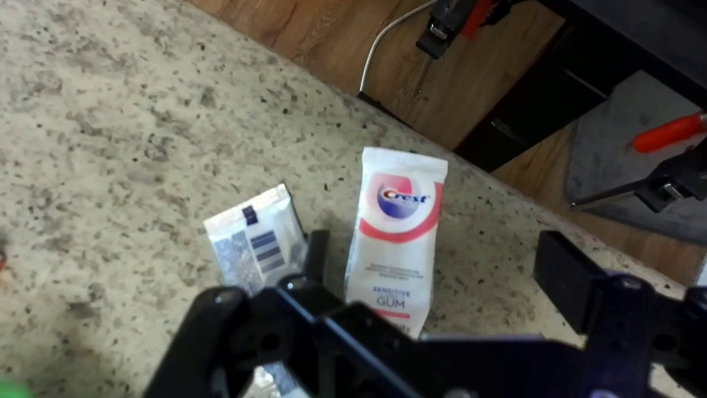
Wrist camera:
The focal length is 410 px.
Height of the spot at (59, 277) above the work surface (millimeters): 0
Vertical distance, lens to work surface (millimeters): 173
